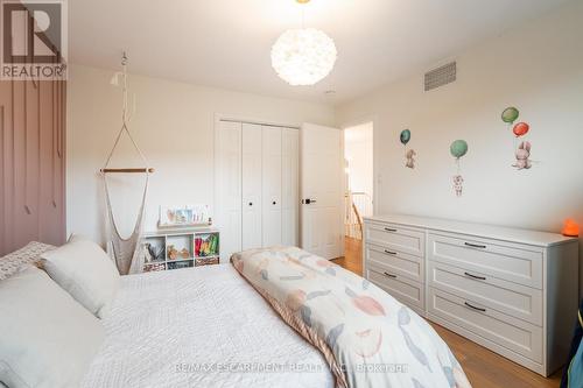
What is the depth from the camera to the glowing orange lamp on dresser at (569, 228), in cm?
176.7
